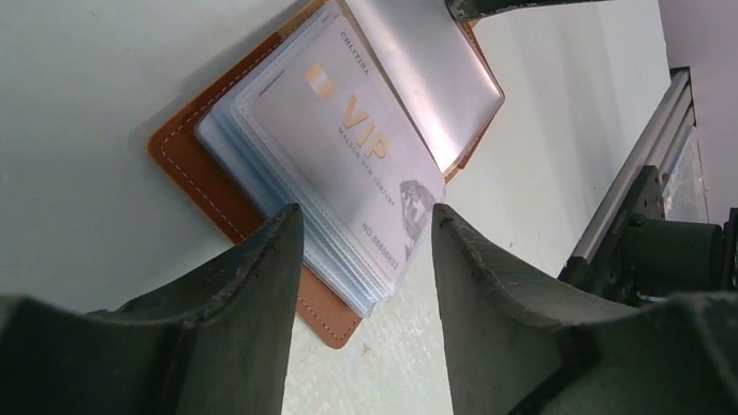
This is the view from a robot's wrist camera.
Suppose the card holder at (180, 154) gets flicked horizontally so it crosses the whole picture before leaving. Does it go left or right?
right
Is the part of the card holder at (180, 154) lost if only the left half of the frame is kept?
no
